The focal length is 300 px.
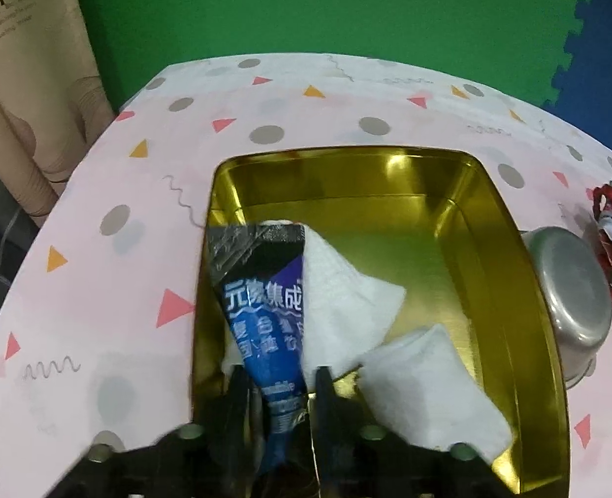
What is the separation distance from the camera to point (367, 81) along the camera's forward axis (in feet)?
1.088

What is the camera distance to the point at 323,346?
142 mm

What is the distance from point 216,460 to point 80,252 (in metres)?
0.229

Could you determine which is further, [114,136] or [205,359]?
[114,136]

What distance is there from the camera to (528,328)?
133mm

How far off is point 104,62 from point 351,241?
1.943 feet

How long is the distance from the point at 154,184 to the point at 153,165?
29 millimetres

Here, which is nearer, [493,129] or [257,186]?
[257,186]

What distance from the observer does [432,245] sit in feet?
0.653

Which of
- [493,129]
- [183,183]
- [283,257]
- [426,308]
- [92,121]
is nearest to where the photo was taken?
[283,257]

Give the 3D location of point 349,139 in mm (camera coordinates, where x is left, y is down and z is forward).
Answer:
(-41, -100, 263)

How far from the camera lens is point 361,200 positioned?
217 millimetres

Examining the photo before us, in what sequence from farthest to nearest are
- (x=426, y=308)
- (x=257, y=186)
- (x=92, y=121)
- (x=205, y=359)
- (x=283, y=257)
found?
(x=92, y=121) > (x=257, y=186) > (x=426, y=308) > (x=283, y=257) > (x=205, y=359)

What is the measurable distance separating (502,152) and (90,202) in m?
0.424

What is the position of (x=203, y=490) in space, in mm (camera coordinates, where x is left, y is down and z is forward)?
(25, 60, 54)

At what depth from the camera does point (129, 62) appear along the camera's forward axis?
41.6 cm

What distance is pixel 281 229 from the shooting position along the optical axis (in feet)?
0.514

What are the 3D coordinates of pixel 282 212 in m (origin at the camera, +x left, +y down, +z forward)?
(0.016, -0.026, 0.213)

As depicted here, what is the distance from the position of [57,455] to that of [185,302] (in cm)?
15.2

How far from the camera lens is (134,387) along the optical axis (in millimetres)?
147

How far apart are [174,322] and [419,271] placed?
160 mm

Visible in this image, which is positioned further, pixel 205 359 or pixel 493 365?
pixel 493 365

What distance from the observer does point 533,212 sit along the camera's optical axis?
0.726 feet
